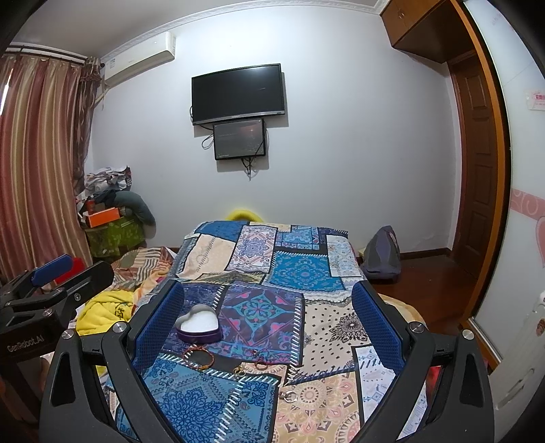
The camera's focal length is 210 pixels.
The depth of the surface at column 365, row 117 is 1.38 m.
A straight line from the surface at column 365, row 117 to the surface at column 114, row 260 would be 2.38 m long.
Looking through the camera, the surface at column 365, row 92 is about 1.32 m away.
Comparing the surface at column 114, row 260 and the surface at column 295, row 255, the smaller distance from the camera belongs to the surface at column 295, row 255.
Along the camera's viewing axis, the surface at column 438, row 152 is 1.36 m out.
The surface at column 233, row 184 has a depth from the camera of 1.65 m.
